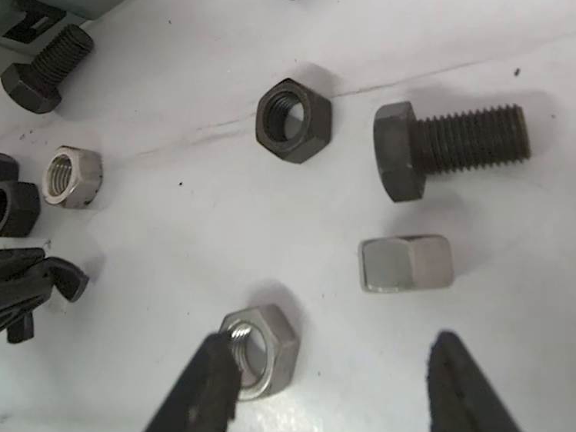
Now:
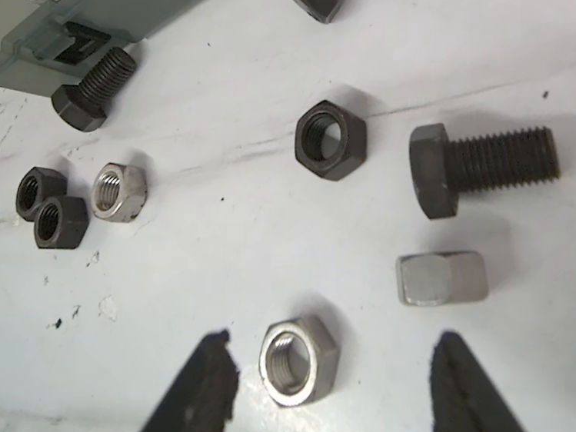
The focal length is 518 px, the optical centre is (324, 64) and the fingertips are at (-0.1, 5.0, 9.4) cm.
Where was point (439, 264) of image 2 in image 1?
[403, 249]
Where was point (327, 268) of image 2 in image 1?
[288, 255]
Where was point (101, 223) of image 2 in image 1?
[52, 209]
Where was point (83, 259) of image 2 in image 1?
[33, 248]
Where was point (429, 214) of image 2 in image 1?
[394, 196]
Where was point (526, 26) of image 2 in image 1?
[498, 1]
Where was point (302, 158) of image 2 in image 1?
[264, 140]
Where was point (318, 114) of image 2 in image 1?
[281, 93]
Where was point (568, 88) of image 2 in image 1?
[540, 65]
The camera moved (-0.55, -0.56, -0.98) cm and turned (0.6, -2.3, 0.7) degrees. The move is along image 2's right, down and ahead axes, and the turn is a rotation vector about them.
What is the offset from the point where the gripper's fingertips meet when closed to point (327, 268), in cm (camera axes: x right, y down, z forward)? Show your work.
In image 1: (288, 255)
Lens distortion: small, but non-square pixels can throw off triangulation
Depth: about 18.2 cm
Right of the camera: about 0.1 cm
Down from the camera: about 6.7 cm
Offset = (right, down, depth) - fingertips = (0.1, 6.7, 18.2) - (-0.1, 5.0, 9.4) = (0.2, 1.7, 8.8) cm
Between the fingers? no
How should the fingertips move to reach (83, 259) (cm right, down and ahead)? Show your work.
In image 1: (33, 248)
Lens distortion: small
With the camera's turn undone = (33, 248) rotated by (-0.6, 2.3, -0.7) degrees = (61, 254)
Parallax in x = 61 - 83 = -22 px
Pixels from centre = 61 - 324 = -263 px
Depth = (focal length * move right - pixels from centre * move ahead) / parallax = (518 * (-0.55) - (-263) * (-0.98)) / (-22) = (-284.9 - 257.74) / (-22) = -542.64 / (-22) = 24.7 cm
Right of the camera: about -11.5 cm
Down from the camera: about 8.7 cm
Offset = (right, down, depth) - fingertips = (-11.5, 8.7, 24.7) - (-0.1, 5.0, 9.4) = (-11.4, 3.7, 15.3) cm
Between the fingers? no
